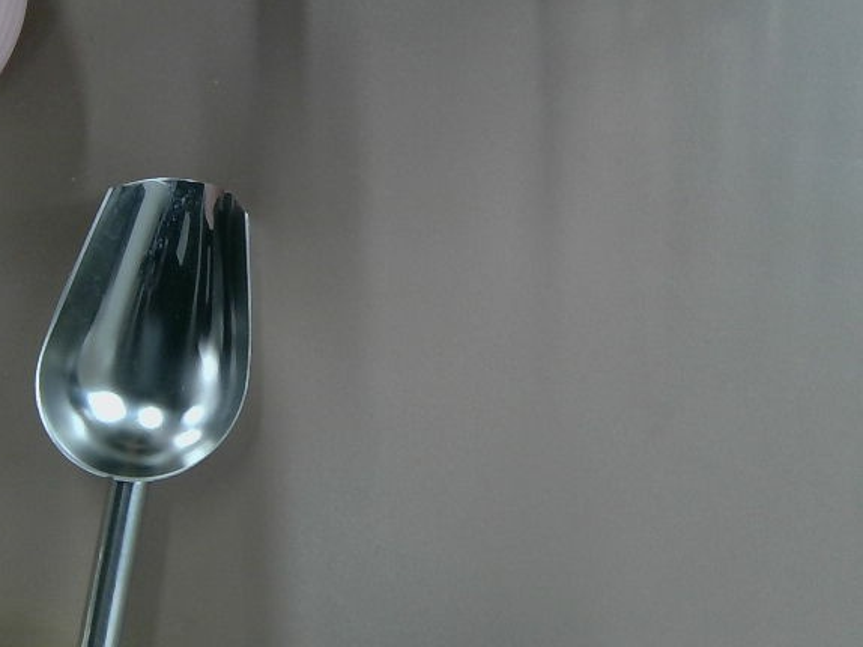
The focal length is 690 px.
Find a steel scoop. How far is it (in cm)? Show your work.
Pixel: (143, 361)
Edges: (37, 375), (219, 442)
Span in the image = √((219 − 37)² + (442 − 375)²) = 194 px
True span ≈ 9.0 cm
Depth = focal length × true span / span in the image = 690 × 9.0 / 194 = 32.0 cm
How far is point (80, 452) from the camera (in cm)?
32.0
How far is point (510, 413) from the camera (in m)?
0.38
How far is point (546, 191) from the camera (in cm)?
37.0
